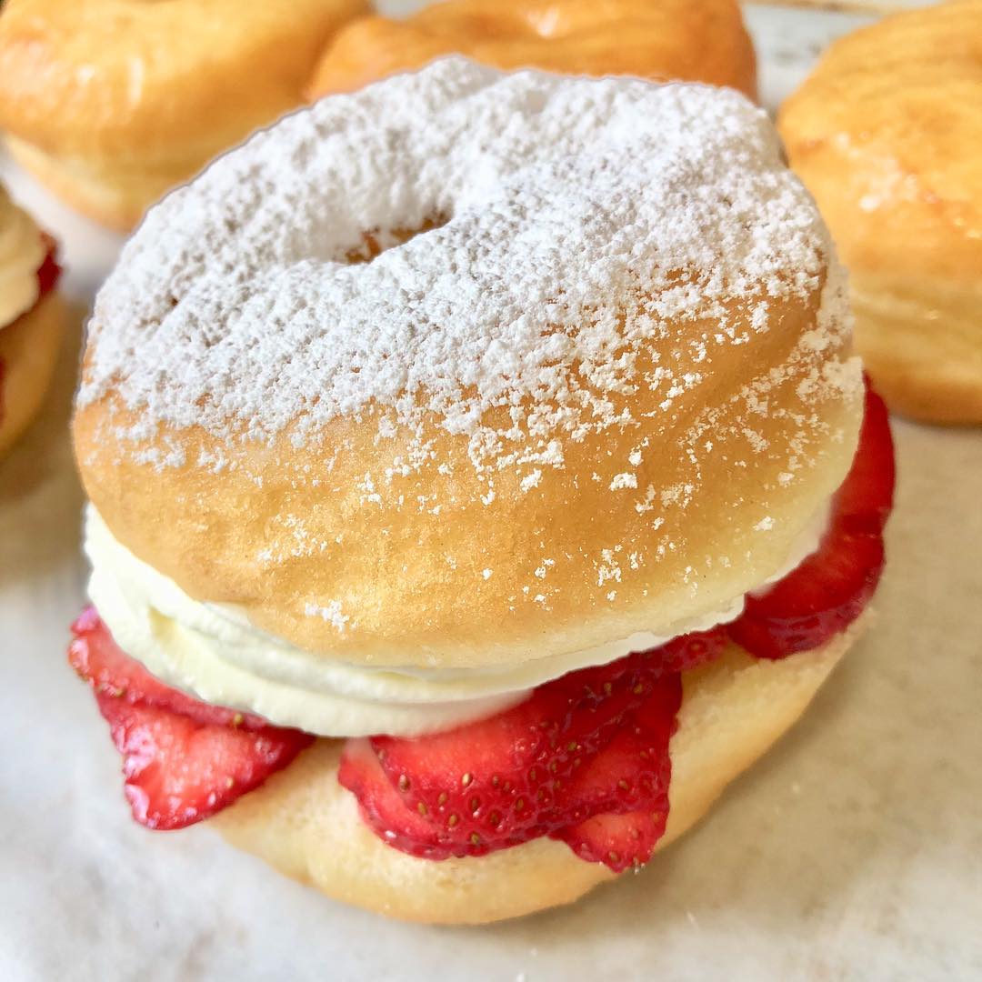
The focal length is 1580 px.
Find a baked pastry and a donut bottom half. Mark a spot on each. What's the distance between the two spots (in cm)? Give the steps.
Baked pastry: at (471, 482), depth ≈ 16.4 cm
Donut bottom half: at (530, 869), depth ≈ 18.8 cm
Difference in the image plane ≈ 4.6 cm
Depth difference = 18.8 − 16.4 = 2.4 cm
Total distance = √(difference in the image plane² + depth difference²) = √(4.6² + 2.4²) = 5.2 cm
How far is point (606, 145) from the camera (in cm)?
19.1
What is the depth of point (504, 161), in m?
0.192
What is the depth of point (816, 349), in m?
0.173
